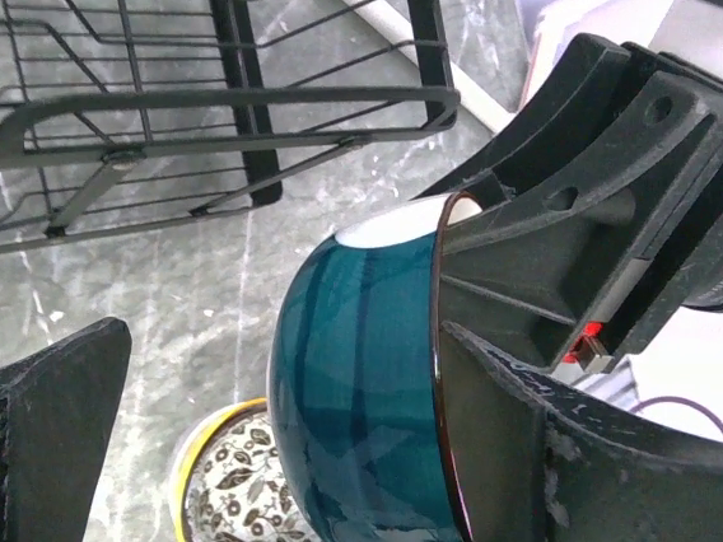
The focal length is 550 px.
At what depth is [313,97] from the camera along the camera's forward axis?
0.179 m

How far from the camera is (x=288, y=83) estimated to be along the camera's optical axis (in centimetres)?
48.6

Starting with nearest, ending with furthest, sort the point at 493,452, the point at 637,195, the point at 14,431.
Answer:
the point at 14,431 → the point at 493,452 → the point at 637,195

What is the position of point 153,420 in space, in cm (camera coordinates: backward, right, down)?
(-39.5, -15.5, 11.1)

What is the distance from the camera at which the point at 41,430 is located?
9.3cm

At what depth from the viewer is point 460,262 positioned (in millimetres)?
177

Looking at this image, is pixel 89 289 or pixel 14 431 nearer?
pixel 14 431

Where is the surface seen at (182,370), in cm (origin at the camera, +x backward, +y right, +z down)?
(-41.2, -13.8, 7.7)

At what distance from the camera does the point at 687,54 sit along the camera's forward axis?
0.603 feet

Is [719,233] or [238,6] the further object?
[238,6]

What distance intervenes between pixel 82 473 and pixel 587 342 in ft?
0.526

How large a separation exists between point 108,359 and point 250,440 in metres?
0.284

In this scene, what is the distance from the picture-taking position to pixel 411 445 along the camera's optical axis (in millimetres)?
119

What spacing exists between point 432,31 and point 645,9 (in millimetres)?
501

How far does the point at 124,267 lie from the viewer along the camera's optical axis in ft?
1.278

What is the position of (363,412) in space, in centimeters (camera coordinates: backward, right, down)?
(-12.5, 0.0, 3.2)

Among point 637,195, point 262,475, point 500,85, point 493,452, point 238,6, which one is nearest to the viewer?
point 493,452

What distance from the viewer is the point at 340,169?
51.3cm

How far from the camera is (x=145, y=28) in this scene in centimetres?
40.9

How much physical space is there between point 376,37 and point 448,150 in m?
0.140

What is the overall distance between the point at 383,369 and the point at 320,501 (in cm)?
3.8

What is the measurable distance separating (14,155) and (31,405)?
0.278 ft

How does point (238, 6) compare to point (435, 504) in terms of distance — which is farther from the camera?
point (238, 6)
